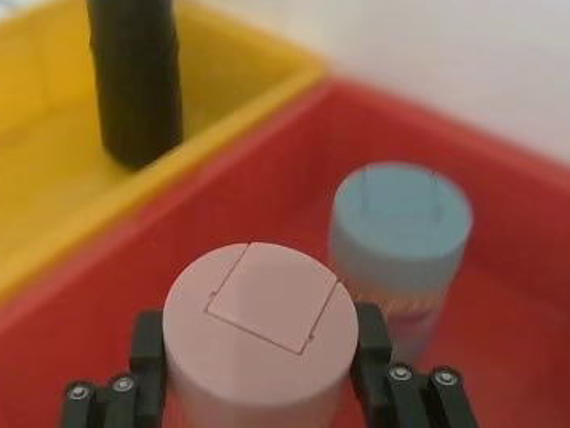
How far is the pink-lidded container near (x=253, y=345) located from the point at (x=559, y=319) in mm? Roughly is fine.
195 millimetres
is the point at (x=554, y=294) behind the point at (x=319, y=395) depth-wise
Yep
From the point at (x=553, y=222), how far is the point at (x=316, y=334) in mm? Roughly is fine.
166 millimetres
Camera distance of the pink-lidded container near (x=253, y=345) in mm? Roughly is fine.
148 millimetres
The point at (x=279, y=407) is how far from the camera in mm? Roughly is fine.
142 millimetres
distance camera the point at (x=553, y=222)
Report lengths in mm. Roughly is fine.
277 millimetres
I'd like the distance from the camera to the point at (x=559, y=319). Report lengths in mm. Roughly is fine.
293 millimetres
